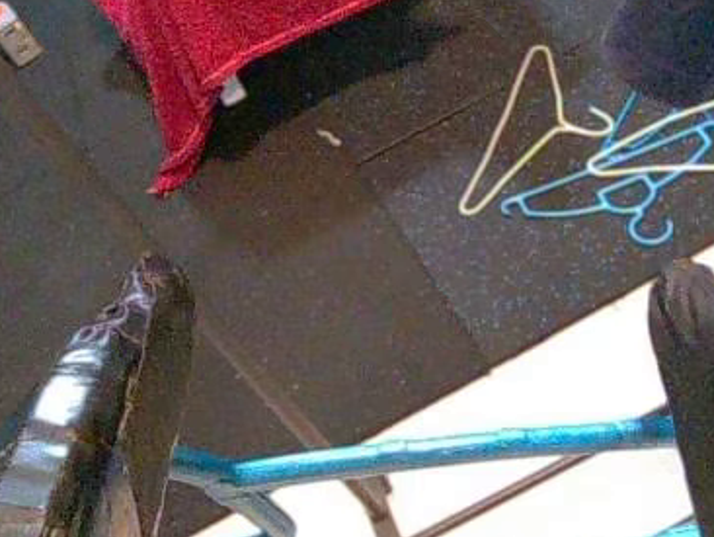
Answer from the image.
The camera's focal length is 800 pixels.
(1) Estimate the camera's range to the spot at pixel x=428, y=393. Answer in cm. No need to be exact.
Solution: 99 cm, roughly.
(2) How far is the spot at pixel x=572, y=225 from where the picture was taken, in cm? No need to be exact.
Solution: The spot at pixel x=572, y=225 sits about 105 cm away.
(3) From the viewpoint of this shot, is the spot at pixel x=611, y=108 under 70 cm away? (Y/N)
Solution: N
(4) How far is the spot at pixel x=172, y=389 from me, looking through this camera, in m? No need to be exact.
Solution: About 0.09 m.
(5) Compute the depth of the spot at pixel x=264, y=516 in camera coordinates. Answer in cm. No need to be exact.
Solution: I'd estimate 16 cm.
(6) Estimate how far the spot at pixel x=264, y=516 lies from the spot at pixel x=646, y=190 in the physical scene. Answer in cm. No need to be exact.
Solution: It's about 98 cm.
